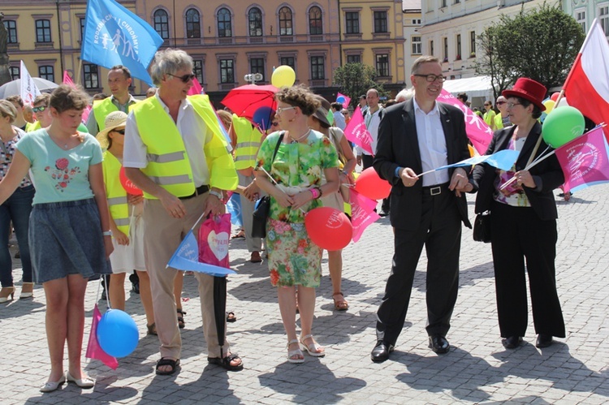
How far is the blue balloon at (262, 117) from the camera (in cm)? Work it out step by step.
Opposite edges: (262, 106), (262, 131)
Real size ≈ 26.8 cm
Size in the image = 131 - 106 = 25 px
Focal length ≈ 800 px
Distance = focal length · real size / size in the image = 800 · 26.8 / 25 = 857.6 cm
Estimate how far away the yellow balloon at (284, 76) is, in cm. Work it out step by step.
Opposite edges: (271, 77), (296, 76)
Real size ≈ 28.2 cm
Size in the image = √((296 - 271)² + (77 - 76)²) = 25 px
Distance = focal length · real size / size in the image = 800 · 28.2 / 25 = 902.4 cm
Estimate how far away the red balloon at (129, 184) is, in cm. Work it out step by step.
Opposite edges: (120, 168), (142, 195)
Real size ≈ 27.2 cm
Size in the image = √((142 - 120)² + (195 - 168)²) = 35 px
Distance = focal length · real size / size in the image = 800 · 27.2 / 35 = 621.7 cm
